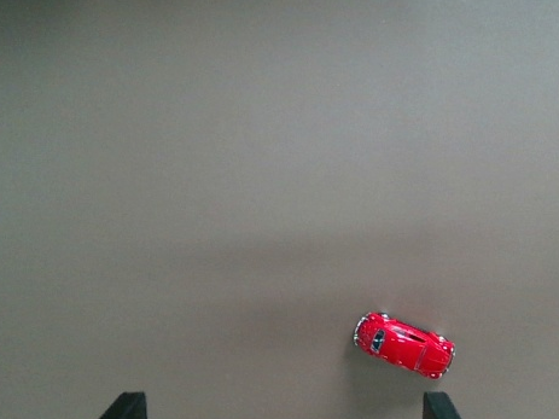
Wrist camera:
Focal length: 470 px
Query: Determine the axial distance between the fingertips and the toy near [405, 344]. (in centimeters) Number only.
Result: 32.9
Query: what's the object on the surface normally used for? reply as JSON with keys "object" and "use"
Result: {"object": "toy car", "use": "playing with or displaying as a collectible"}
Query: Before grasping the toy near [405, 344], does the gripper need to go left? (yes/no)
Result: no
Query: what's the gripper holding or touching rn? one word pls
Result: Nothing
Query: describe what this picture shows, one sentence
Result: A small red toy car sits on a plain grey surface toward the lower right, with two dark gripper fingertips visible at the bottom edge.
